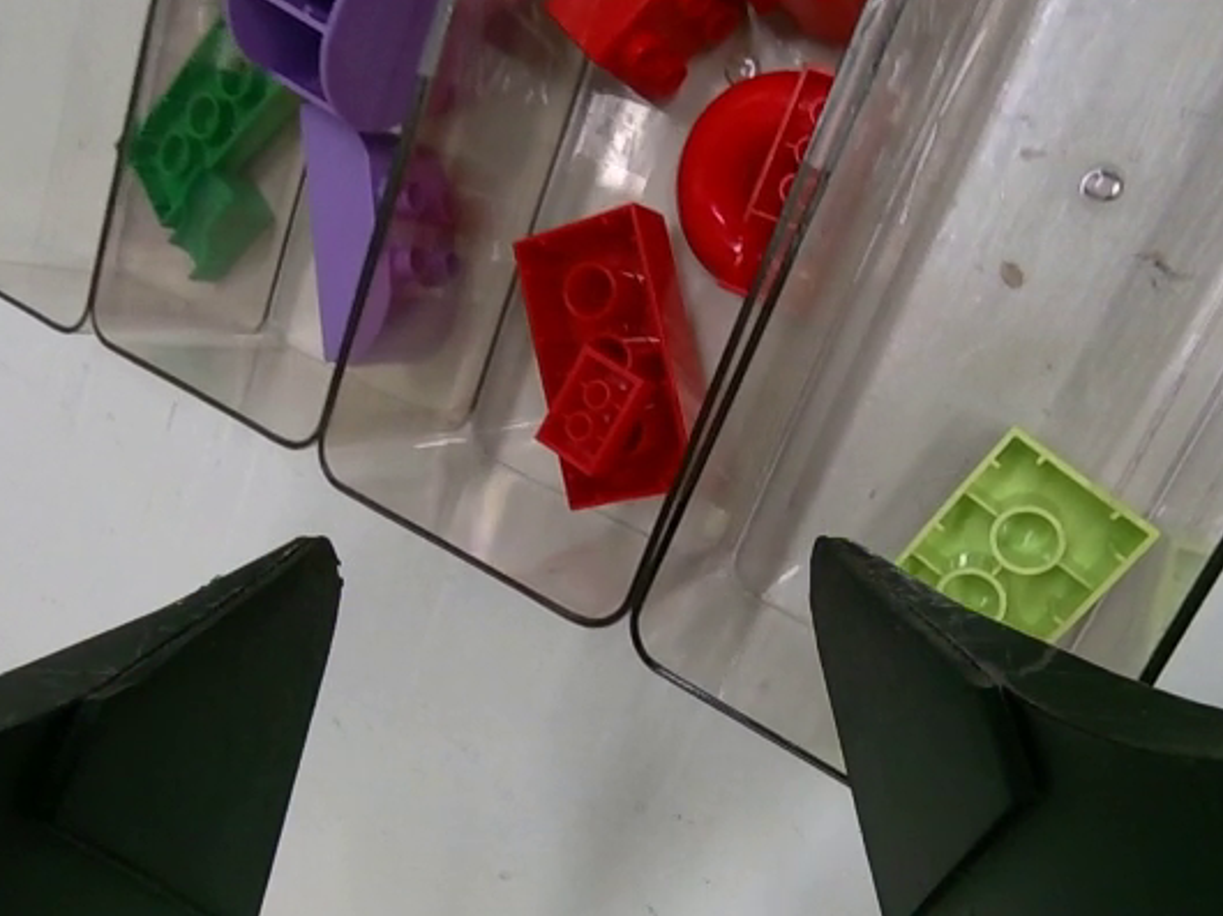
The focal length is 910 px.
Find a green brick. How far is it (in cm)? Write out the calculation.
Pixel: (1028, 543)
Edge pixels: (957, 494), (1097, 599)
Size in pixels = sqrt((1097 - 957)**2 + (599 - 494)**2) = 175 px
Physical size ~ 3.3 cm
Depth = focal length * physical size / size in pixels = 910 * 3.3 / 175 = 17.2 cm
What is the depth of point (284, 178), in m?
0.266
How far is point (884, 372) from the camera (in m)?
0.202
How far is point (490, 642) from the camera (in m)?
0.253
